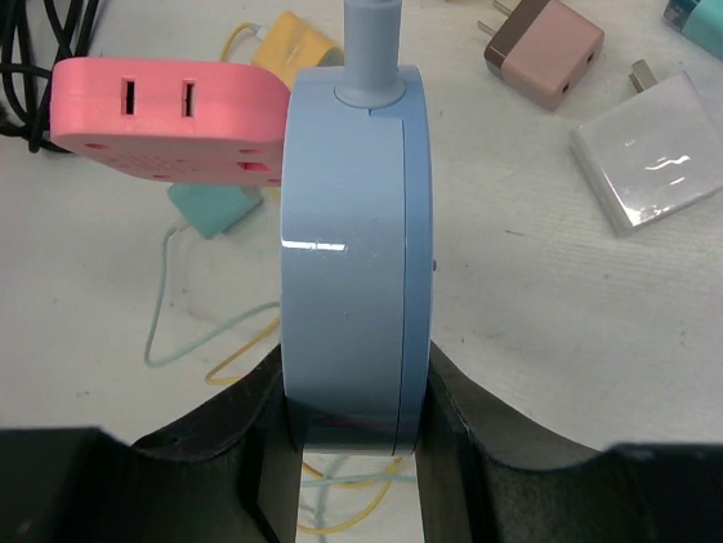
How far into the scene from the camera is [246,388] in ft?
0.327

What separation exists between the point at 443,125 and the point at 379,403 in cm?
23.0

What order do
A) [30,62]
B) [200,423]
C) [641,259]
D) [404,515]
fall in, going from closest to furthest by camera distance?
[200,423] → [641,259] → [404,515] → [30,62]

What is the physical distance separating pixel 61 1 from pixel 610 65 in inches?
16.68

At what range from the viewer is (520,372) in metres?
0.275

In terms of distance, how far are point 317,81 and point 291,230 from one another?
36 mm

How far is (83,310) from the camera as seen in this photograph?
1.319 ft

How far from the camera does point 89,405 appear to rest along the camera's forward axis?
1.303 feet

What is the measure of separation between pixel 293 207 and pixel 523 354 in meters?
0.216

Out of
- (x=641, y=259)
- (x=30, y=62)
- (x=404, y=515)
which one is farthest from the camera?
(x=30, y=62)

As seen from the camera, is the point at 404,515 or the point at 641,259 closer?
the point at 641,259

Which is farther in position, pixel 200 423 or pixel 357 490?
pixel 357 490

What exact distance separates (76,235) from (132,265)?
6.5 cm

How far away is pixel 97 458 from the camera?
0.125 feet

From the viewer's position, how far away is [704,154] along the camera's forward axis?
0.222 meters

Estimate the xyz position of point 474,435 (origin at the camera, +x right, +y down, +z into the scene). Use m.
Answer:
(0.017, 0.024, 0.075)

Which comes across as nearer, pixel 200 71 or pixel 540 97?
pixel 200 71

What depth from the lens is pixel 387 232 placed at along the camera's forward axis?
0.091 metres

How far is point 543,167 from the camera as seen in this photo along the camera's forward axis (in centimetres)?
27.4

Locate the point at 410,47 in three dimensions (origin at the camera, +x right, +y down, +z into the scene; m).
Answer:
(0.029, -0.134, 0.304)

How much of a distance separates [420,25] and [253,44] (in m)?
0.118

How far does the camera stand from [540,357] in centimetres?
27.1

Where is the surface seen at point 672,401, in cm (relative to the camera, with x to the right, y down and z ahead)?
(15.4, 6.5, 24.7)
